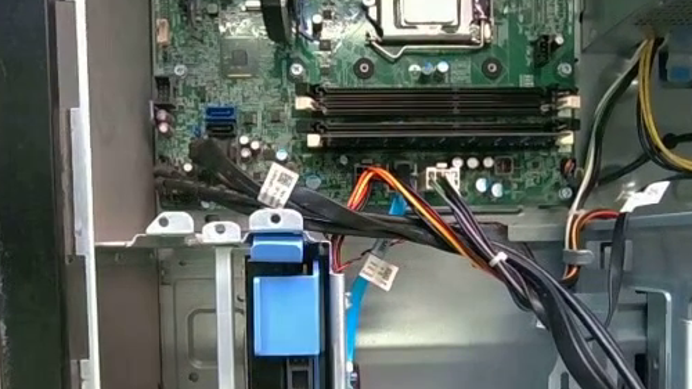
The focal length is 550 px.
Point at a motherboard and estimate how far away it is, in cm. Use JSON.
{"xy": [331, 56], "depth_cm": 31.5}
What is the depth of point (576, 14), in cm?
32.4
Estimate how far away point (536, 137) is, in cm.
30.0
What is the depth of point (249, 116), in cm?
31.3
